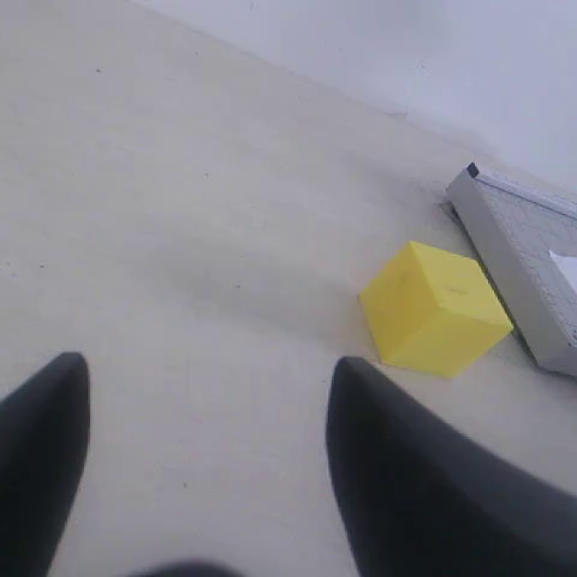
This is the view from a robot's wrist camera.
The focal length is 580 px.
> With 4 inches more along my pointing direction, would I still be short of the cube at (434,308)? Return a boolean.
True
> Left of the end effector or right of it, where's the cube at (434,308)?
Right, that's it.
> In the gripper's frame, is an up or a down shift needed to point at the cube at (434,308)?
Move down.
